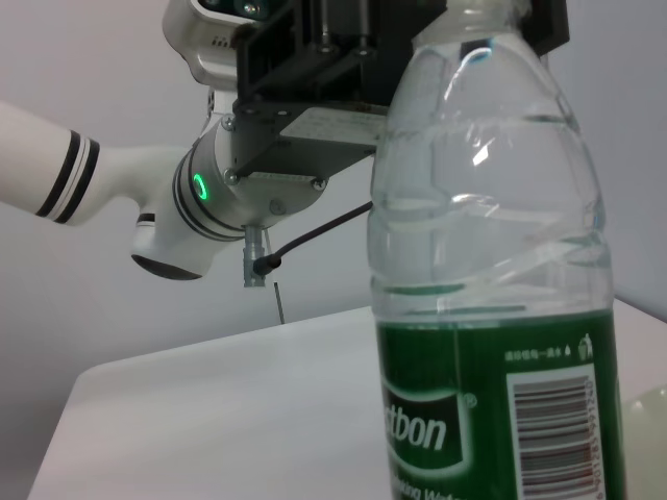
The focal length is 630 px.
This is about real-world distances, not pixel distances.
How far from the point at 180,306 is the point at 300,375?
216 mm

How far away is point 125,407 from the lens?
60.8cm

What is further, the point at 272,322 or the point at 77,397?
the point at 272,322

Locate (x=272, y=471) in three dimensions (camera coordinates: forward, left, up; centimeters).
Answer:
(47.7, 5.1, -16.5)

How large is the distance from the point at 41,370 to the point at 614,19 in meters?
0.728

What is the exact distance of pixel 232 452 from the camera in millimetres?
508

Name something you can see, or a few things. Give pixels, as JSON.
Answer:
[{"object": "bottle", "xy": [490, 311]}]

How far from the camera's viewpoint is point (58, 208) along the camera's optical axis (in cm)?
37.4

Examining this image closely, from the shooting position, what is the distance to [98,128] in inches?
26.99

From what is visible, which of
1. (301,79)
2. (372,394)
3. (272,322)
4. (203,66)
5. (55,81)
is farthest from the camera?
(272,322)

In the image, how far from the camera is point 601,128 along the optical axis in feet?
2.268

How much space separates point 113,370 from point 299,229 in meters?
0.265

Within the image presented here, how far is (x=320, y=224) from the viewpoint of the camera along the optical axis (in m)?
0.778

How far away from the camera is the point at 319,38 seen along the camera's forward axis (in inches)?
4.62

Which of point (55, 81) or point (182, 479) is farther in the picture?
point (55, 81)

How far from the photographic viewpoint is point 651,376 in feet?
1.730

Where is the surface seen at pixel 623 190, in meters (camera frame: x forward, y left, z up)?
(0.681, -0.303, 0.066)

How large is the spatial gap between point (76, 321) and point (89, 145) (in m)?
0.419
